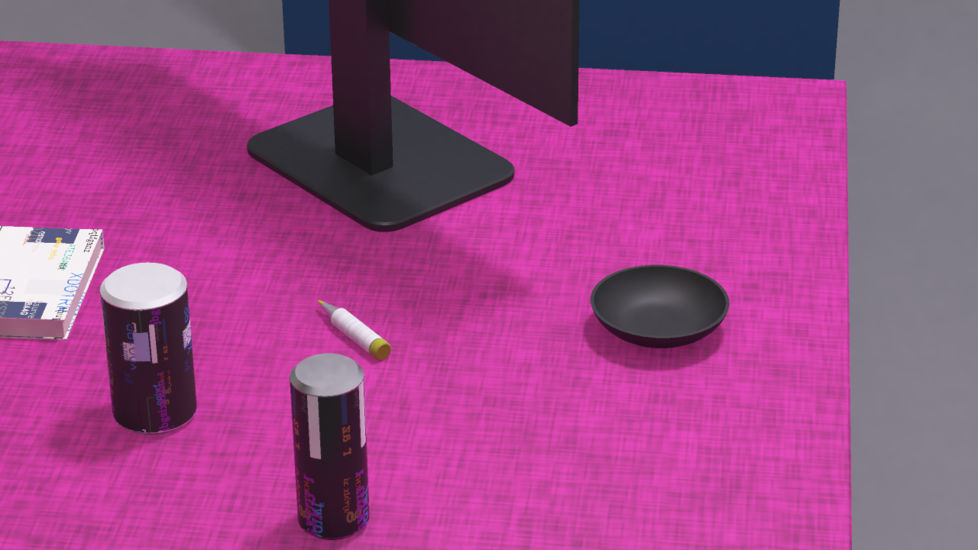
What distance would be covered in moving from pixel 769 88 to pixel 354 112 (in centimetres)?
43.9

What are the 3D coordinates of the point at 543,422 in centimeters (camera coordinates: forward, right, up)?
(193.6, 4.3, -11.5)

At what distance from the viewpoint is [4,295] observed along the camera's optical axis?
206.5 cm

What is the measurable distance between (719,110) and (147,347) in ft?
2.409

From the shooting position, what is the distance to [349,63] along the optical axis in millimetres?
2223

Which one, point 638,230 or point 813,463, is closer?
point 813,463

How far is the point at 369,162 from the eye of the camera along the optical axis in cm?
225.4

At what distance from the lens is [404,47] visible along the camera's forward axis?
3.751 metres

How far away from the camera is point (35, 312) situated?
204.2 cm

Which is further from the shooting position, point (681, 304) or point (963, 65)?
point (963, 65)

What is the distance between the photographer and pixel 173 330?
1.881 m

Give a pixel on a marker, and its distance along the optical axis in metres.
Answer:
(357, 331), 2.023 metres

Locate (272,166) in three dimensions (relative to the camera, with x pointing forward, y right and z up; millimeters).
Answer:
(2283, -200, 100)

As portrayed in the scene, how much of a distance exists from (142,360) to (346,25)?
0.454 metres

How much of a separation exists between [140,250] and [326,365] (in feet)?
1.487

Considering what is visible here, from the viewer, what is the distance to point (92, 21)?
4.017 meters

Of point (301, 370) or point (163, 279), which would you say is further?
point (163, 279)

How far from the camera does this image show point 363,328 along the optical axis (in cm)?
202.4
